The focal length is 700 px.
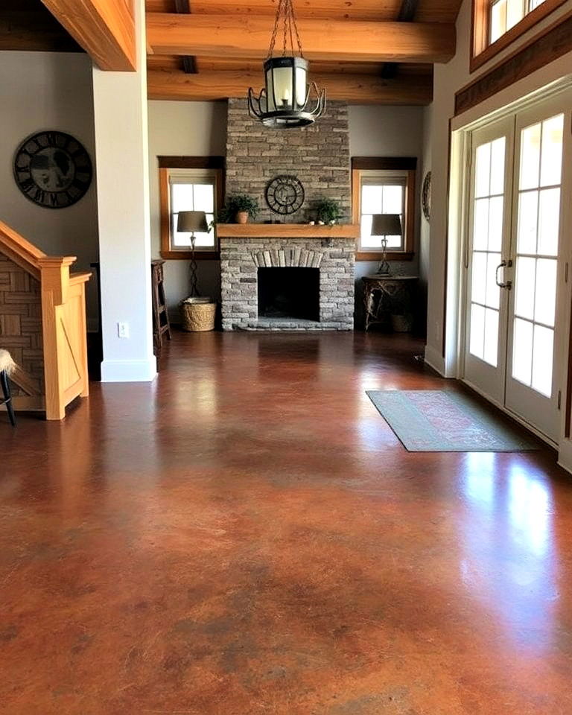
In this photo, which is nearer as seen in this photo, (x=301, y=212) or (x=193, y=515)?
(x=193, y=515)

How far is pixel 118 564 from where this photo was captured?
272cm

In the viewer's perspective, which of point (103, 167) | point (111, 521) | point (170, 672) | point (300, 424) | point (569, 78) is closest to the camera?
point (170, 672)

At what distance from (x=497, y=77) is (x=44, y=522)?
413 cm

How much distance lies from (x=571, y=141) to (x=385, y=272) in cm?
573

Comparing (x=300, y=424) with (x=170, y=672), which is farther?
(x=300, y=424)

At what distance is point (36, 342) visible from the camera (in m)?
4.87

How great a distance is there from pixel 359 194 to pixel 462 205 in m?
3.64

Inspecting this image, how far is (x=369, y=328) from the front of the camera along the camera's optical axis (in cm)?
930

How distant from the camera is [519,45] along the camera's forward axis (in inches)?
177

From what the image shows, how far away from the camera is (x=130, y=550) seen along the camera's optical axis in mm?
2846

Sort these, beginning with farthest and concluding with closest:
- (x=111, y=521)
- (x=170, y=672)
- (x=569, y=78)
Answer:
1. (x=569, y=78)
2. (x=111, y=521)
3. (x=170, y=672)

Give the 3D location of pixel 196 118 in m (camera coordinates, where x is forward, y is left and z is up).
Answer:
(9.22, 1.18, 3.15)

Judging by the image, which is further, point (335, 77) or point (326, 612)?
point (335, 77)

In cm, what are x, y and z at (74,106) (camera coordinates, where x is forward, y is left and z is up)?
(786, 238, 282)

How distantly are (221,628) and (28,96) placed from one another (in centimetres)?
726

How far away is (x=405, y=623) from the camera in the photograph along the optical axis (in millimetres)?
2314

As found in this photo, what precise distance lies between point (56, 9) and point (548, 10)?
2.81 metres

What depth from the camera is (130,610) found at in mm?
2387

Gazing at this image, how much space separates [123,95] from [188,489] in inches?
146

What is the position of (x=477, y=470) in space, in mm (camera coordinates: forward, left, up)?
(3836, -1047, -619)

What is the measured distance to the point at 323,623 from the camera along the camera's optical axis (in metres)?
2.31

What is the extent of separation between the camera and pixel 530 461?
398 centimetres
